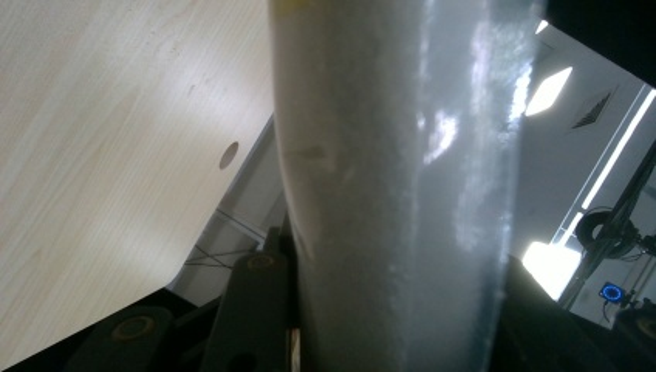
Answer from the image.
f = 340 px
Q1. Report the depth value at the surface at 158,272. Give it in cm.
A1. 45.3

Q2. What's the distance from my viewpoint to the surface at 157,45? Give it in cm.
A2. 24.1

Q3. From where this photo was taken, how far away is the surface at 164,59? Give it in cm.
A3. 25.5

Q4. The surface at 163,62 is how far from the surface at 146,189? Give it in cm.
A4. 12.9

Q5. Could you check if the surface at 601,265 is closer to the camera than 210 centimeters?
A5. yes

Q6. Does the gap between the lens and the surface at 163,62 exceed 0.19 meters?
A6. yes

